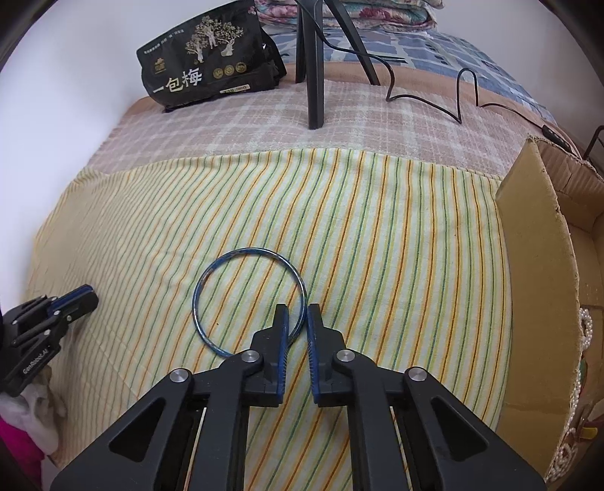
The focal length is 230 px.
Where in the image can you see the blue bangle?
(247, 302)

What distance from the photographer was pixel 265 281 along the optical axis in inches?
5.23

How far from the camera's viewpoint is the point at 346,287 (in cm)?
12.2

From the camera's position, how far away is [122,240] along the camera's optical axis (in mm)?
174

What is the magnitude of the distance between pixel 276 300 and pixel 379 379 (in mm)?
75

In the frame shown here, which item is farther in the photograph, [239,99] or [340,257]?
[239,99]

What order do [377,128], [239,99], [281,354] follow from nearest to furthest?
[281,354] → [377,128] → [239,99]

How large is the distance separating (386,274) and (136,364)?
0.173 meters

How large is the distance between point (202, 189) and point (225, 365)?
0.153m

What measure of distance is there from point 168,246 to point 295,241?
0.323ft

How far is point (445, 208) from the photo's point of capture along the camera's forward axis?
13.1 centimetres

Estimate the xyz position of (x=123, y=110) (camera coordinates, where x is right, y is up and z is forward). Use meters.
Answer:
(-0.415, 0.337, 0.360)

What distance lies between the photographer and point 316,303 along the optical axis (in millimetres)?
122

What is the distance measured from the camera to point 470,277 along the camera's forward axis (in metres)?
0.108

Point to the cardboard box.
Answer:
(536, 241)

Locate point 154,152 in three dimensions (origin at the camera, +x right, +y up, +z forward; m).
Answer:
(-0.184, 0.128, 0.239)

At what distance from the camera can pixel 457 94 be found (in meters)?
0.178

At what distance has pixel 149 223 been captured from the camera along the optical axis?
0.174 metres

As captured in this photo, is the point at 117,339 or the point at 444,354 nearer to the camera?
the point at 444,354
